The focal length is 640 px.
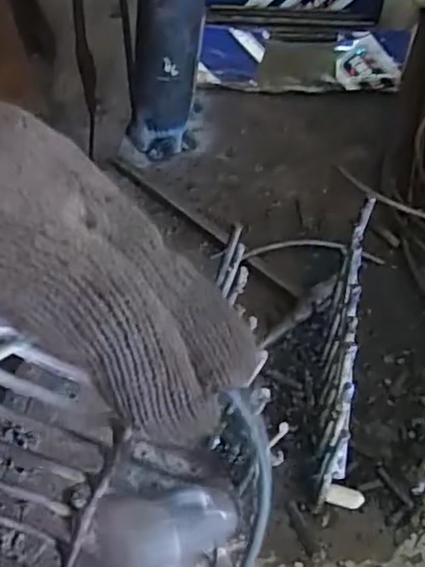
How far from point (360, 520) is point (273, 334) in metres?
0.135

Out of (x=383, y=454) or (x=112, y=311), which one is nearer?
(x=112, y=311)

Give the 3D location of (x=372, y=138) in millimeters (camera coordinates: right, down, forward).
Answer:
(153, -138, 615)

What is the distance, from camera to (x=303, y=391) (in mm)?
429

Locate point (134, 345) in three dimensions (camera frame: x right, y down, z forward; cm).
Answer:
(-1.9, 1.5, 15.4)

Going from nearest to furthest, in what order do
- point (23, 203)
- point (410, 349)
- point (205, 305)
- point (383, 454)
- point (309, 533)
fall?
point (23, 203) → point (205, 305) → point (309, 533) → point (383, 454) → point (410, 349)

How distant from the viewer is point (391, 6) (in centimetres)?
69.3

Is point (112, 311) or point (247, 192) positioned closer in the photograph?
point (112, 311)

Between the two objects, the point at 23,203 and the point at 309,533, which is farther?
the point at 309,533

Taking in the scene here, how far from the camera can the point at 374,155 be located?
0.606 metres

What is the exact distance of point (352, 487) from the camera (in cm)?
38.2

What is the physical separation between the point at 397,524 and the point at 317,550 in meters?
0.055

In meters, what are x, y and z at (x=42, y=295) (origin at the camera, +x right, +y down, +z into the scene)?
(-0.037, 0.003, 0.142)

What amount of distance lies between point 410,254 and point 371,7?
326 millimetres

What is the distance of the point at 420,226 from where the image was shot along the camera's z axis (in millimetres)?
538

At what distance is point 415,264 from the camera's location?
526mm

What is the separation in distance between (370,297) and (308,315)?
64 millimetres

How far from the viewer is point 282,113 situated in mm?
630

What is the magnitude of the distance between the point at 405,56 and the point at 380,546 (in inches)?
18.15

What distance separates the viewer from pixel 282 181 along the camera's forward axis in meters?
0.573

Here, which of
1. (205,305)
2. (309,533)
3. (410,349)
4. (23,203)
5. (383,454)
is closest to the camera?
(23,203)

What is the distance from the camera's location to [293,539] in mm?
365

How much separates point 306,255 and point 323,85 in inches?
8.71
